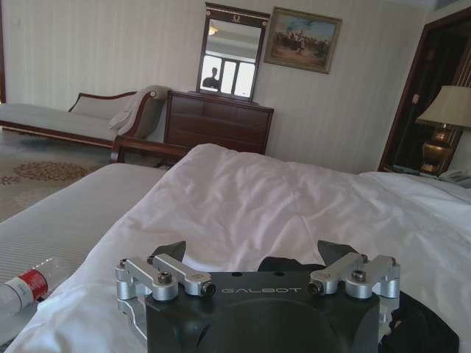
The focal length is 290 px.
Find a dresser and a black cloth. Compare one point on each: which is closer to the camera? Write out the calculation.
Dresser: pixel (200, 118), depth ≈ 311.9 cm
Black cloth: pixel (419, 331), depth ≈ 42.6 cm
Depths: 42.6 < 311.9
Closer to the camera: black cloth
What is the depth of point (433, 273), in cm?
72.0
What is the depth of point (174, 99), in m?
3.07
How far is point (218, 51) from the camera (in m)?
3.33
